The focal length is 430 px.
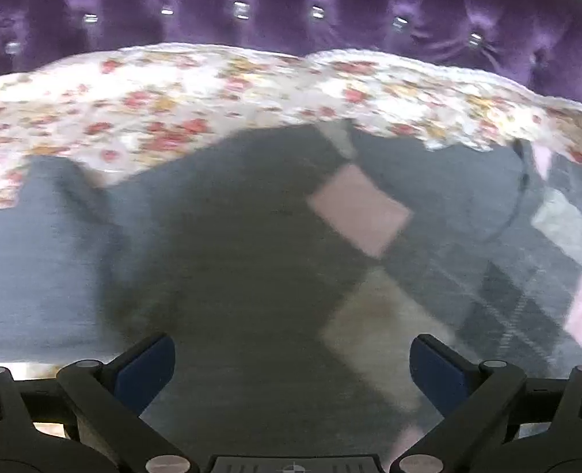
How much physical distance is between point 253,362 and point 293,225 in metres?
0.09

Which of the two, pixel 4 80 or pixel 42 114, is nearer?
pixel 42 114

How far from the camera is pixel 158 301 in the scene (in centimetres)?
20.4

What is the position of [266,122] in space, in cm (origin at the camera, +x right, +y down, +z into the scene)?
(-2.0, -9.2, 33.8)

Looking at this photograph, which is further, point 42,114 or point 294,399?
point 42,114

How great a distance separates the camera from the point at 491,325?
0.21m

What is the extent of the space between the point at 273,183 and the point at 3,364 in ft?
0.64

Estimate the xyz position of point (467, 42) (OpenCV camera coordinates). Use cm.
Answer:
(20.6, -22.7, 43.6)

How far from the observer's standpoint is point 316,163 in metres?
0.29

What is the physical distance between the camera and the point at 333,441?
16.2 cm

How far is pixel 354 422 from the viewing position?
0.17 meters

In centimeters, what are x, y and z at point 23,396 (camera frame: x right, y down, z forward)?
(-6.1, 3.6, 7.9)

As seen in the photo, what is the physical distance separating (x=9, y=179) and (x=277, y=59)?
0.29 meters

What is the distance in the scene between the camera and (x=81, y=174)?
0.745ft

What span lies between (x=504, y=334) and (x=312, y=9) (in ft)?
1.32

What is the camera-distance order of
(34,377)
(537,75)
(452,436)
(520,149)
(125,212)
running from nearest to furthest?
(452,436) < (34,377) < (125,212) < (520,149) < (537,75)

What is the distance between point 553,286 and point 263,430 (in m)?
0.19

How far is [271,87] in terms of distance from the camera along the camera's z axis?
1.229ft

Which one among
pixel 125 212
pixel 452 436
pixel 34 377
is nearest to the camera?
pixel 452 436

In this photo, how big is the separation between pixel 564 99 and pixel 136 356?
1.848 feet

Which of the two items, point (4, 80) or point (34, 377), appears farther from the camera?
point (4, 80)

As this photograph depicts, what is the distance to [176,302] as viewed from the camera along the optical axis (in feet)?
0.67

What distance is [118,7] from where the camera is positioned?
1.388 ft
